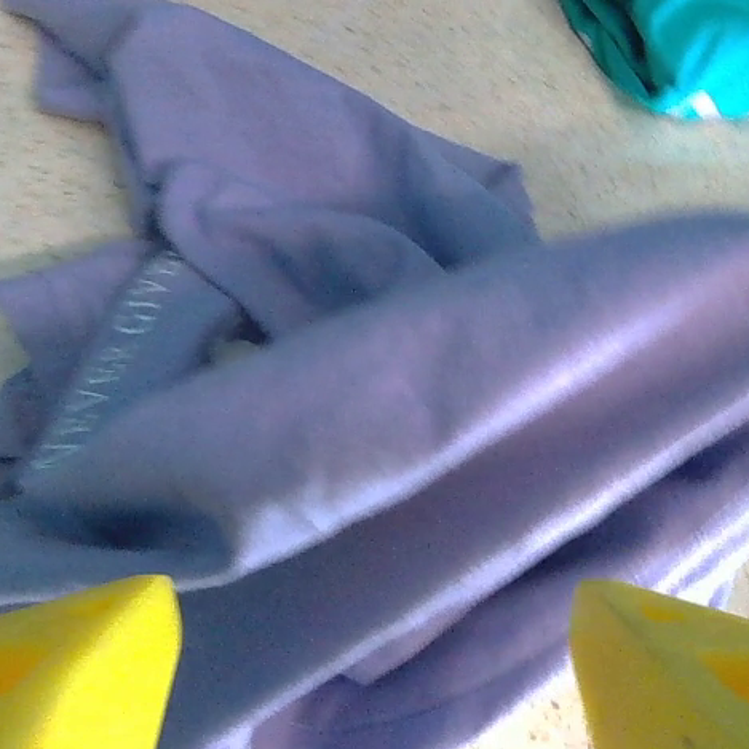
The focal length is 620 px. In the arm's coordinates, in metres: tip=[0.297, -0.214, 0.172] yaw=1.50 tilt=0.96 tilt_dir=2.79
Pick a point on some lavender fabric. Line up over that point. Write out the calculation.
Lavender fabric: at (476, 416)
Going straight down, the gripper lands at: (218, 646)
Error right in the image ≈ 0.020 m
Error up in the image ≈ 0.033 m
Image right, in the arm's axes = (cos(yaw), sin(yaw)) = (cos(1.50), sin(1.50)) = (0.071, 0.997)
Image up, in the arm's axes = (-sin(yaw), cos(yaw)) = (-0.997, 0.071)
Move = error right × image right + error up × image up = 0.020 × (0.071, 0.997) + 0.033 × (-0.997, 0.071) = (-0.031, 0.022) m
Target = tip + move = (0.297, -0.214) + (-0.031, 0.022) = (0.266, -0.192) m
Length of the move = √((-0.031)² + 0.022²) = 0.038 m
Already lined up (within 0.02 m)? 0.038 ≥ 0.02, so no
